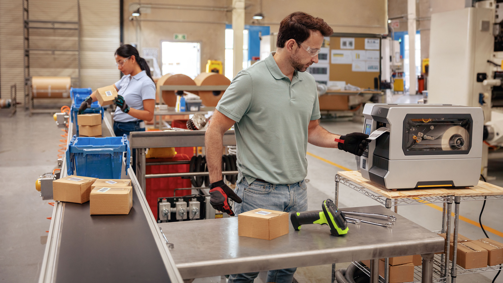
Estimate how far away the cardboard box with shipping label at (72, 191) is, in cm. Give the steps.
Endpoints: (52, 186), (90, 190)
Real span: about 15.4 cm
Span in pixels = sqrt((90 - 52)^2 + (190 - 186)^2) = 38 px
Focal length: about 390 px
Depth = focal length * real span / span in pixels = 390 * 15.4 / 38 = 158.1 cm
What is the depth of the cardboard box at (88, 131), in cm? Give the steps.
Endpoints: (78, 131), (101, 130)
Real span: about 17.5 cm
Span in pixels = sqrt((101 - 78)^2 + (131 - 130)^2) = 23 px
Depth = focal length * real span / span in pixels = 390 * 17.5 / 23 = 296.7 cm
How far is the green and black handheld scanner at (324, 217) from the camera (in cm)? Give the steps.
Endpoints: (290, 218), (345, 218)
Real span: about 21.6 cm
Span in pixels = 345 - 290 = 55 px
Depth = focal length * real span / span in pixels = 390 * 21.6 / 55 = 153.2 cm
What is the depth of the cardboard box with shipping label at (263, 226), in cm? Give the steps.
Endpoints: (238, 220), (288, 227)
Real span: about 19.1 cm
Span in pixels = sqrt((288 - 238)^2 + (227 - 220)^2) = 50 px
Depth = focal length * real span / span in pixels = 390 * 19.1 / 50 = 149.0 cm
